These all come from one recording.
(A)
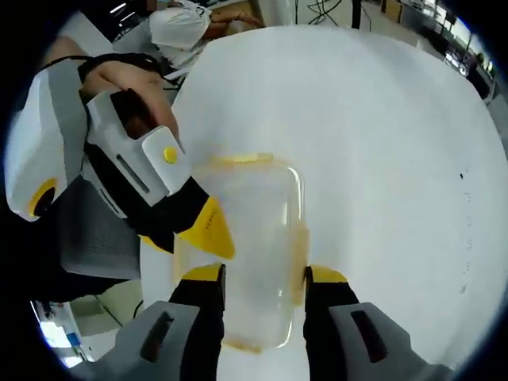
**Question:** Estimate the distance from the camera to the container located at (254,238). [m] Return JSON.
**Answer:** {"estimate_m": 0.196}

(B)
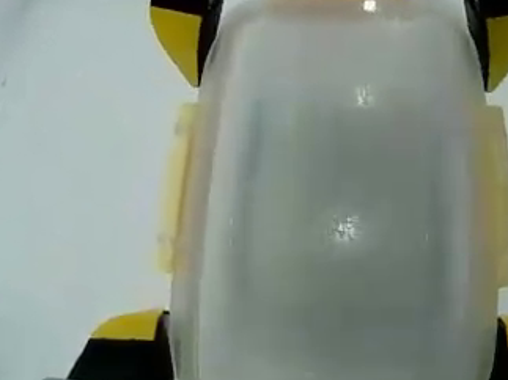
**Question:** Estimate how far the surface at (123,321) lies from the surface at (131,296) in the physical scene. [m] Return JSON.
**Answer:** {"estimate_m": 0.104}

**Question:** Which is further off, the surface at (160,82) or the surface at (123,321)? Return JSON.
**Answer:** {"estimate": "surface at (160,82)"}

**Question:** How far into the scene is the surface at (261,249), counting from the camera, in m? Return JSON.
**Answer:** {"estimate_m": 0.100}

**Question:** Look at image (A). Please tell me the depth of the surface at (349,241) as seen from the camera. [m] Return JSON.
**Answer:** {"estimate_m": 0.169}

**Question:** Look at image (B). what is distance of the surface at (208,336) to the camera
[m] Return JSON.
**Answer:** {"estimate_m": 0.098}

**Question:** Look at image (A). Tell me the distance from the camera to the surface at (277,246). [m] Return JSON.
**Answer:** {"estimate_m": 0.188}

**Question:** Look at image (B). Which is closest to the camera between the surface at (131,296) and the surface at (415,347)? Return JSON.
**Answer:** {"estimate": "surface at (415,347)"}

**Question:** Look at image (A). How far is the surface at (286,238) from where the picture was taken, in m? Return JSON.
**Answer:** {"estimate_m": 0.188}

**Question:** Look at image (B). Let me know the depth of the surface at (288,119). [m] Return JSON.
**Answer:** {"estimate_m": 0.108}

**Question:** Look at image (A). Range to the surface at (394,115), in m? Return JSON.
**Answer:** {"estimate_m": 0.186}

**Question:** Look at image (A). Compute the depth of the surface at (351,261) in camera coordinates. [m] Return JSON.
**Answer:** {"estimate_m": 0.163}

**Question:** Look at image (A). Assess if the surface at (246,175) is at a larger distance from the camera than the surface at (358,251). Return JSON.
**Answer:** {"estimate": true}

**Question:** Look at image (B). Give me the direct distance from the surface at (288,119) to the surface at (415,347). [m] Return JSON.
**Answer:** {"estimate_m": 0.082}

